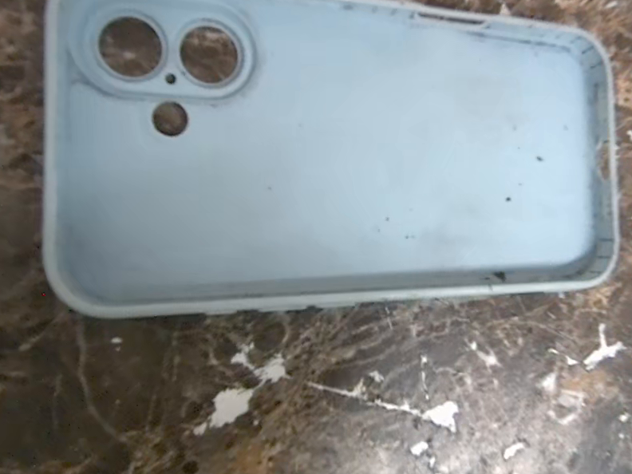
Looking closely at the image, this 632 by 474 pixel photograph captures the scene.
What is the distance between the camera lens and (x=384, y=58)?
148 mm

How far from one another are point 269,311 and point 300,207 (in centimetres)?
2.6

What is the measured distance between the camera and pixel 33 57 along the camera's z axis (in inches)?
5.40

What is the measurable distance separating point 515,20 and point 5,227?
0.464ft

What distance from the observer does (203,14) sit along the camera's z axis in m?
0.14

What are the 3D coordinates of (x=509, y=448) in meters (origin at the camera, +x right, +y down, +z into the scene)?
(0.057, 0.058, 0.151)

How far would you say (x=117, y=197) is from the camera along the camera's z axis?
13.8cm

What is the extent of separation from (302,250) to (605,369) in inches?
3.99

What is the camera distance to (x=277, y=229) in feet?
0.47

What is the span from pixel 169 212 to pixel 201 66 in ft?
0.12

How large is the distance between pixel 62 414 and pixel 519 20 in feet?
0.50

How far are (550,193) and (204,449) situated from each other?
115mm

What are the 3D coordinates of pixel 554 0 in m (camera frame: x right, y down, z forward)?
(0.077, -0.071, 0.158)

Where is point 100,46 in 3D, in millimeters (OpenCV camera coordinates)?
(-49, -43, 139)

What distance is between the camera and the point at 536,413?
0.15 meters

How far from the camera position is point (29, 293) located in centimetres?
13.5

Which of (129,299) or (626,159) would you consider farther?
(626,159)

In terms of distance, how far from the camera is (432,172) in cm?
14.9

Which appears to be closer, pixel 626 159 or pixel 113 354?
pixel 113 354

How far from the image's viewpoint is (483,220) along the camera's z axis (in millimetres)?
151

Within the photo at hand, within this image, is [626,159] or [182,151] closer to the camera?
[182,151]
